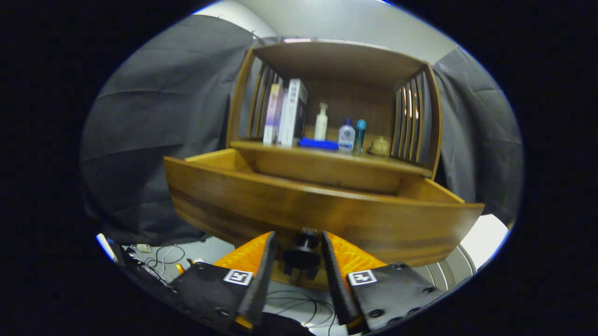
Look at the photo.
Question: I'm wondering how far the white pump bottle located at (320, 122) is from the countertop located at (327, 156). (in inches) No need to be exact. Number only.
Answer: 11

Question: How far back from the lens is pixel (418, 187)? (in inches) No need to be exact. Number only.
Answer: 12

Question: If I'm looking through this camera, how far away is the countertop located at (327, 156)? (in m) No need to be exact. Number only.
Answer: 0.33

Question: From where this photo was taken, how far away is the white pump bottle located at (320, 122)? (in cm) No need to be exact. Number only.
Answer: 54

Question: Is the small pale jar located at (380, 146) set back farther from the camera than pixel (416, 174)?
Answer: Yes

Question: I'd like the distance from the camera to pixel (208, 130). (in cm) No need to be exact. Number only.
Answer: 75

